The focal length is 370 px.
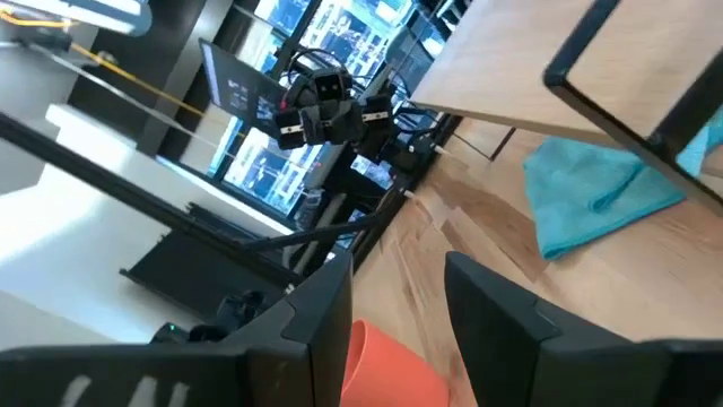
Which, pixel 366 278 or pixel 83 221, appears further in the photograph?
pixel 83 221

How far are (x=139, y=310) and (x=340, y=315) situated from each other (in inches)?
150.66

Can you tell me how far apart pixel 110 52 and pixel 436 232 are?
449.6 cm

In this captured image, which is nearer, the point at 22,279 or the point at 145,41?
the point at 22,279

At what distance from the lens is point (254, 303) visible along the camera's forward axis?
1129 mm

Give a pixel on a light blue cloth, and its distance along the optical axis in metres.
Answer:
(598, 193), 0.303 metres

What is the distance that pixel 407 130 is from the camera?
0.736 meters

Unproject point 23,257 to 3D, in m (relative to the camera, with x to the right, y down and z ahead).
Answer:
(-2.837, 0.428, 2.973)

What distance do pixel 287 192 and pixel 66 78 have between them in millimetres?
2475

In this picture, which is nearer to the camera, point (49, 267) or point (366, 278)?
point (366, 278)

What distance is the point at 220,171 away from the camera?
13.586ft

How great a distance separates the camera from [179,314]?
338.9cm

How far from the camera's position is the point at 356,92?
0.619 metres

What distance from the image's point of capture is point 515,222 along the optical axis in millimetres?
407

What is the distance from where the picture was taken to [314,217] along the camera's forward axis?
134.2 centimetres

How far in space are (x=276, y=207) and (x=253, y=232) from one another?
14.75 inches

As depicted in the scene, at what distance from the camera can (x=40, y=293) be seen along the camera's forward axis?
2.825m

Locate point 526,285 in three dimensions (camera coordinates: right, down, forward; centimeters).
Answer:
(14.9, 7.5, 34.1)
